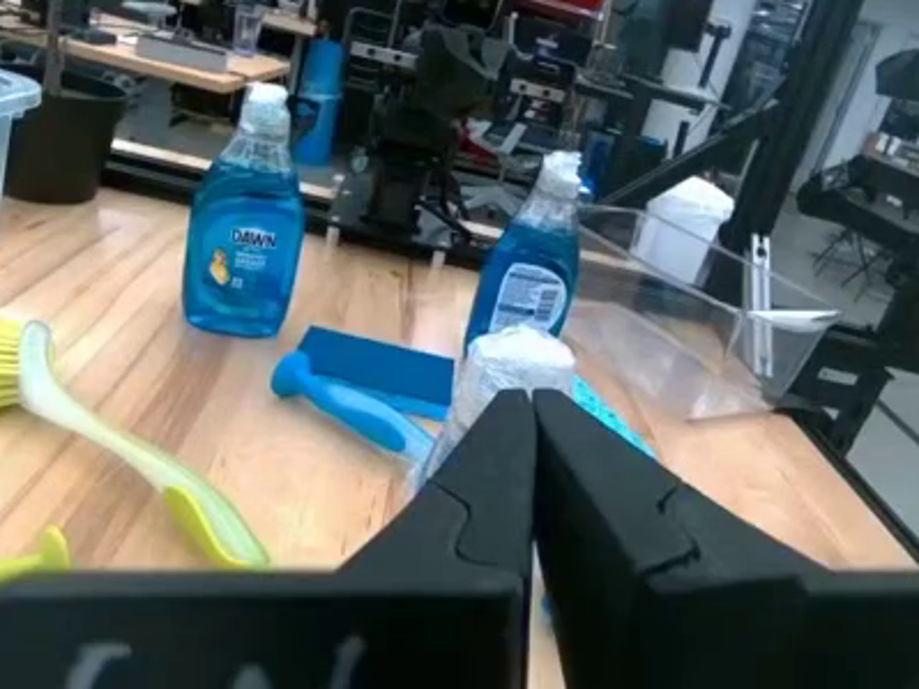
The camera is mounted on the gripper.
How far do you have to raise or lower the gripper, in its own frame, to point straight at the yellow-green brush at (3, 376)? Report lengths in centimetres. Move 10.3 cm down.
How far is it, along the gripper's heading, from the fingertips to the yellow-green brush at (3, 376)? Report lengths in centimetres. That'd be 22.9 cm.
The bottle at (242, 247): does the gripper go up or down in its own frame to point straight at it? Move the gripper down.
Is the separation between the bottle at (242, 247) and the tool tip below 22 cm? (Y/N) N
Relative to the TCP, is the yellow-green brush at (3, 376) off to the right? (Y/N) N
